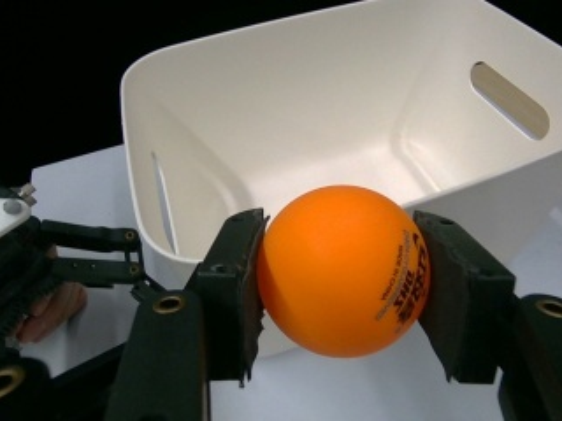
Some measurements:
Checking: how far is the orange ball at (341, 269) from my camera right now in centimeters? Roughly 7cm from the viewpoint.
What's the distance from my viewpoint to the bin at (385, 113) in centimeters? 36cm from the camera.
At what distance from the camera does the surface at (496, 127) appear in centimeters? Its depth is about 29cm.
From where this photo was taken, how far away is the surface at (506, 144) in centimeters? 28cm.
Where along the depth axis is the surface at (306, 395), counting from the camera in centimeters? Somewhere near 25cm.
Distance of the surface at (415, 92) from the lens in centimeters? Its depth is about 35cm.
